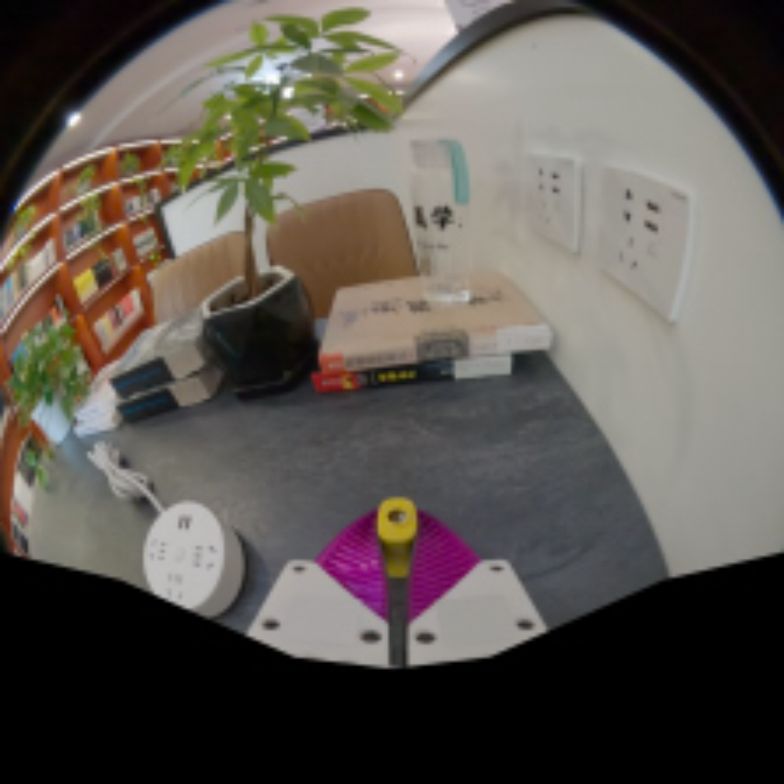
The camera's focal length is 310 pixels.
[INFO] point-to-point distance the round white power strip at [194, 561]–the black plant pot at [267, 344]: 21.9 cm
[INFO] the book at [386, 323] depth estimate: 32.0 cm
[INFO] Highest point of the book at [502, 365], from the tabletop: 1.9 cm
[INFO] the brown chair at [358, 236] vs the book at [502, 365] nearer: the book
